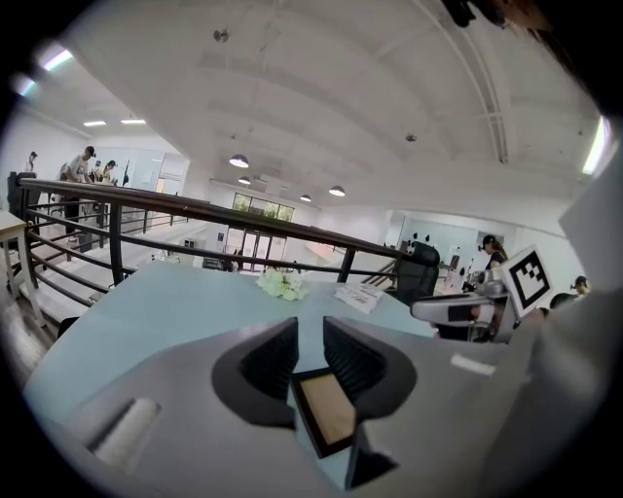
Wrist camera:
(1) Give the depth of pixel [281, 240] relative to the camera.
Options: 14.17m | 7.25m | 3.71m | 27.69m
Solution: 7.25m
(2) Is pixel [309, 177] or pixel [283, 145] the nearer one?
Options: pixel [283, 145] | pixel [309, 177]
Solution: pixel [283, 145]
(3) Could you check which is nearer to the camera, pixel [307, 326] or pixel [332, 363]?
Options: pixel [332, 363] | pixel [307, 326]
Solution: pixel [332, 363]
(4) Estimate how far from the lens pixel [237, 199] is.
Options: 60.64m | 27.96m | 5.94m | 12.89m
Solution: 5.94m
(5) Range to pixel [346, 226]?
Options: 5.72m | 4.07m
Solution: 5.72m
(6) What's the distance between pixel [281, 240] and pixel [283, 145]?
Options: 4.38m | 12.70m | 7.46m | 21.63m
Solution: 4.38m
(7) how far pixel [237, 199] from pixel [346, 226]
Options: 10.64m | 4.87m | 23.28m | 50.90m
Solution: 4.87m
